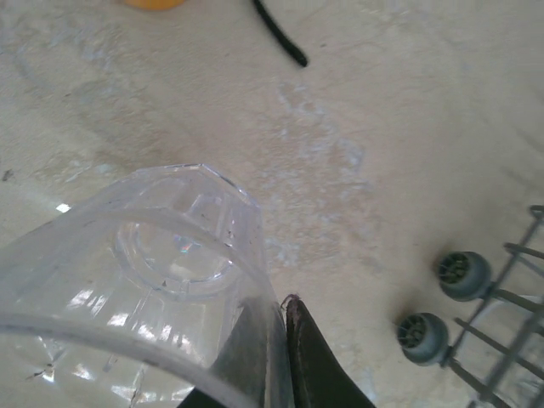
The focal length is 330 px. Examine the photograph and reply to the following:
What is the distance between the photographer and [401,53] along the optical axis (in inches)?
8.29

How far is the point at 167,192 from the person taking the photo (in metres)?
0.186

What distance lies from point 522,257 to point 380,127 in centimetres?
16.8

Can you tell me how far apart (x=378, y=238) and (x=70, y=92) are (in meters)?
0.204

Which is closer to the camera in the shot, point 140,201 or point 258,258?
point 140,201

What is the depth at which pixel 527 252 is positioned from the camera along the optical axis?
10.44 inches

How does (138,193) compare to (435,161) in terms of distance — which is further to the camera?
(435,161)

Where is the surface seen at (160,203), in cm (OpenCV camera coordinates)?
(-6.1, 0.1, 18.6)

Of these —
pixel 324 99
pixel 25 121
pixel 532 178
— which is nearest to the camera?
pixel 25 121

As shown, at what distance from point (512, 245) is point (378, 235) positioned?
0.404ft

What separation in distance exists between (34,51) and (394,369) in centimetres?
30.7

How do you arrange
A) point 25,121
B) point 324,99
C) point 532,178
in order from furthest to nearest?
1. point 532,178
2. point 324,99
3. point 25,121

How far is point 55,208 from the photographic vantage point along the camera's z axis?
0.174m

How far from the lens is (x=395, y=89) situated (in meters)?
0.214

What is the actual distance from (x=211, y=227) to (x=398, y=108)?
5.62 inches

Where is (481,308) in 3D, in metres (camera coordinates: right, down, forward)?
(0.141, 0.071, 0.217)

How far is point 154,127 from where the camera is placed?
0.181m

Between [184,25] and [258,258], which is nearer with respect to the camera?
[184,25]

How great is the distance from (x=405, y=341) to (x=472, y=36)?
8.39 inches

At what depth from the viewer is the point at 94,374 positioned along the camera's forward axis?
0.180 meters

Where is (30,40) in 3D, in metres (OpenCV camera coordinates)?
(-0.116, -0.079, 0.160)

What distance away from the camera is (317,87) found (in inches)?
7.89

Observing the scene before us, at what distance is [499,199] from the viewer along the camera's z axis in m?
0.250
